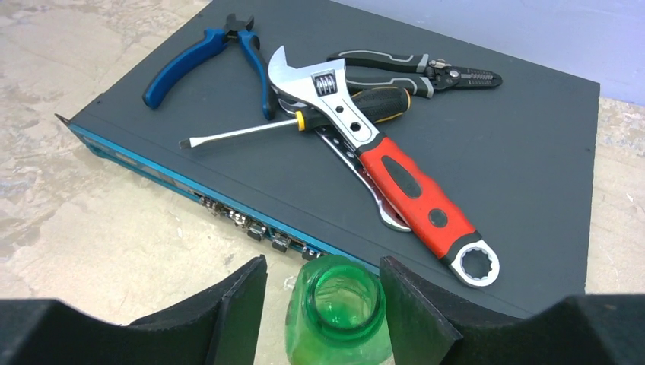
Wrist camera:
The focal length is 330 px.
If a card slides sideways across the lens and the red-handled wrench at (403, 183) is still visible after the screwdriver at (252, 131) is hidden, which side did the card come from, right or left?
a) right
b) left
b
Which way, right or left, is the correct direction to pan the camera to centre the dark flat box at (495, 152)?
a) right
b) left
a
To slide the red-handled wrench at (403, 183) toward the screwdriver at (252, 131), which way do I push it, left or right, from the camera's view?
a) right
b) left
b
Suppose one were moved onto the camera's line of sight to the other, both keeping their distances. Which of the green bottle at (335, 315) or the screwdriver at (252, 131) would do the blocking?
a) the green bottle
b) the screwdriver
a
